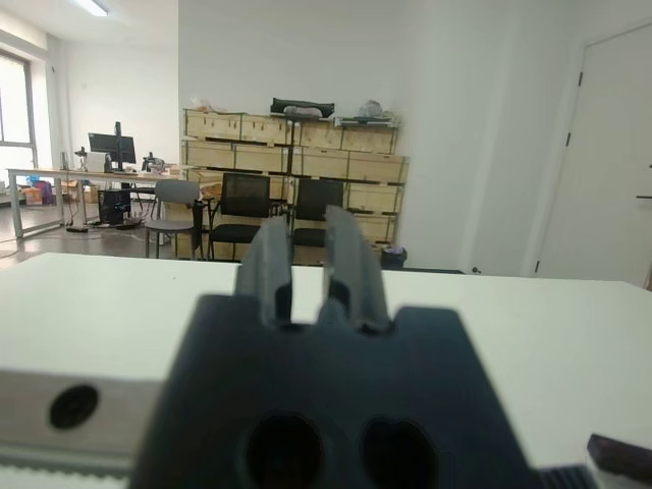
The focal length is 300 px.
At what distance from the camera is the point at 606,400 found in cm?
31.6

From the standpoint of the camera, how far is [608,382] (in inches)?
13.78

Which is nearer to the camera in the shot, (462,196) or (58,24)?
(462,196)

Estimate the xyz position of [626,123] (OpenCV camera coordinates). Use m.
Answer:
(1.909, -0.734, 1.730)

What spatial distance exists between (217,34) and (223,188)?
4.587ft

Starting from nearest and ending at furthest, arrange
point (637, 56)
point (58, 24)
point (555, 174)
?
point (637, 56) → point (555, 174) → point (58, 24)

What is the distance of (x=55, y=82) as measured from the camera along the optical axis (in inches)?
169.64

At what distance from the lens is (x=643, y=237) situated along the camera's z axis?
1.619 m

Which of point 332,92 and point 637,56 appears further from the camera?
point 332,92

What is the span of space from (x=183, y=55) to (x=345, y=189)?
1897mm

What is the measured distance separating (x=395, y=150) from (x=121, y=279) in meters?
2.634

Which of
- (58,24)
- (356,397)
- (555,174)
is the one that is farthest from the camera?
(58,24)

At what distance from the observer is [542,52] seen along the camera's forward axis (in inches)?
84.92

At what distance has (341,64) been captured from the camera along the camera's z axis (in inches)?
107.16

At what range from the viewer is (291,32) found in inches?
104.41

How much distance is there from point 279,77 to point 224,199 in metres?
1.239

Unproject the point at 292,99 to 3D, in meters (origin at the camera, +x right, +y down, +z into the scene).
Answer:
(-0.139, -1.352, 2.770)

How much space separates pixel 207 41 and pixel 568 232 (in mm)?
3316

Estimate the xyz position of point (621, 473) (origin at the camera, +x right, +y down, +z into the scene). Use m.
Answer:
(0.240, 0.174, 0.211)

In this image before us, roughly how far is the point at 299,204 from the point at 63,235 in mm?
2807

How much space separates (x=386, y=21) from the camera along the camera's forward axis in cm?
262.3

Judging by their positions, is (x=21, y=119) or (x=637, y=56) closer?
(x=637, y=56)

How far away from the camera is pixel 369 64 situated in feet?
8.996
